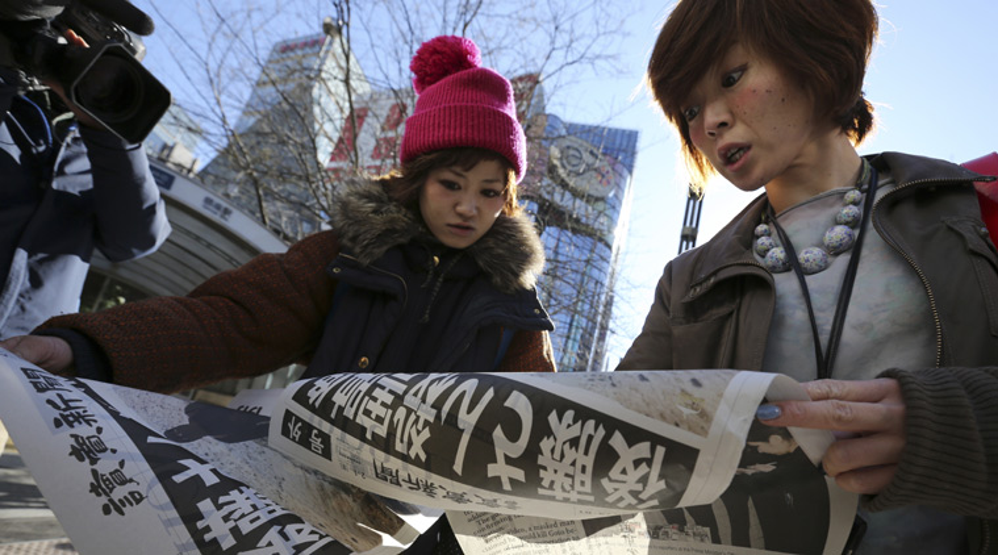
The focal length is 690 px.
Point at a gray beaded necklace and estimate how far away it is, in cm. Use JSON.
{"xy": [829, 241], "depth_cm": 88.1}
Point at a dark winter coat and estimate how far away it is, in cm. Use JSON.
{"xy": [321, 329], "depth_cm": 115.4}
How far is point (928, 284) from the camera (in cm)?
76.2
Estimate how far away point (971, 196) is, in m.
0.831
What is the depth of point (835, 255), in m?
0.883
